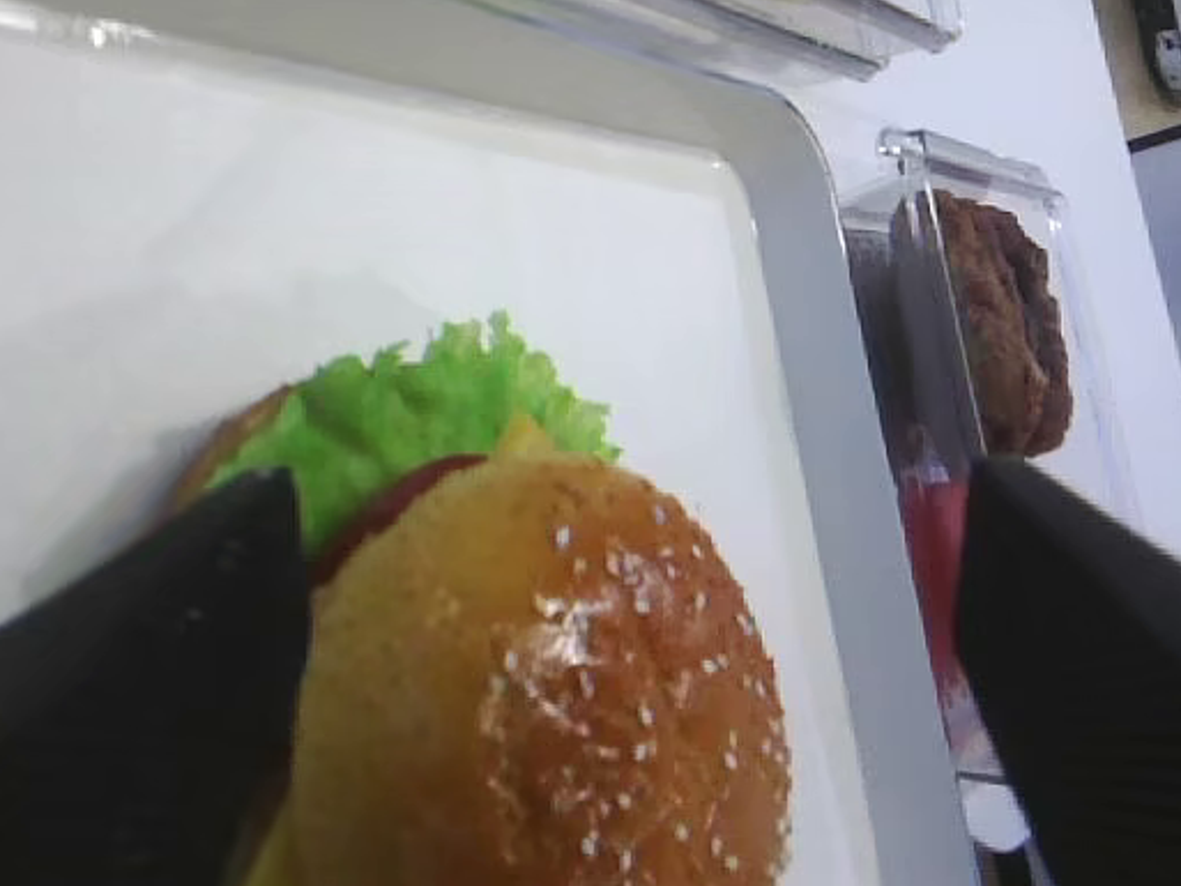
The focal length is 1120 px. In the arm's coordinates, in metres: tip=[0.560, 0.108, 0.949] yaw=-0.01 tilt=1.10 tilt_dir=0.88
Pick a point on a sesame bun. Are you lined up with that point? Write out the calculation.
Sesame bun: pixel (539, 721)
Where the gripper would land if it went straight down: (441, 612)
Gap right in the image: about 0.009 m
Gap up in the image: about -0.013 m
Image right, in the arm's axes = (cos(yaw), sin(yaw)) = (cos(-0.01), sin(-0.01)) = (1.000, -0.010)
Image up, in the arm's axes = (-sin(yaw), cos(yaw)) = (0.010, 1.000)
Move = gap right * image right + gap up * image up = 0.009 * (1.000, -0.010) + (-0.013) * (0.010, 1.000) = (0.009, -0.013) m
New position = tip + move = (0.560, 0.108) + (0.009, -0.013) = (0.569, 0.095) m
Distance to move = sqrt(0.009^2 + (-0.013)^2) = 0.016 m
Lined up (within 0.02 m)? 0.016 < 0.02, so yes
